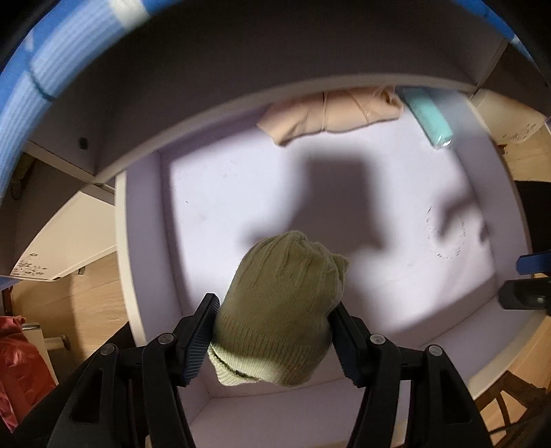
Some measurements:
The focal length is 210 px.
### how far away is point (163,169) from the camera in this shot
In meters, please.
Close to 0.235 meters.

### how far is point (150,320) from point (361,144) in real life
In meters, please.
Somewhere around 0.281 meters.

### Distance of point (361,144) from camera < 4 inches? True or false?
False

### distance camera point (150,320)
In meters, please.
I'd say 0.165 meters.

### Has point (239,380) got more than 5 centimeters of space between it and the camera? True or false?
True

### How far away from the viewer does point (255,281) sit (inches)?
3.9 inches, roughly.

